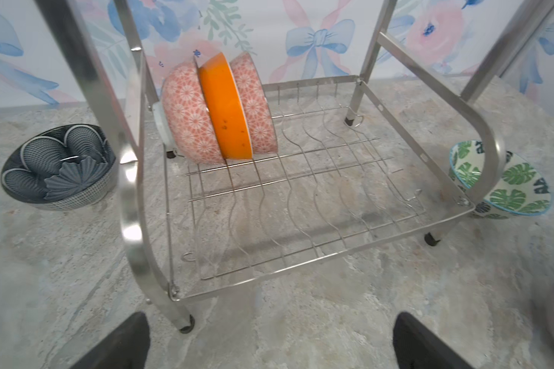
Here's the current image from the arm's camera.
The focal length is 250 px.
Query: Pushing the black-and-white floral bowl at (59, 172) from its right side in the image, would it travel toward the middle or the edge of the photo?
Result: the edge
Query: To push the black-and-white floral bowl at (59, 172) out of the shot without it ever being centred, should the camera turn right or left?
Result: right
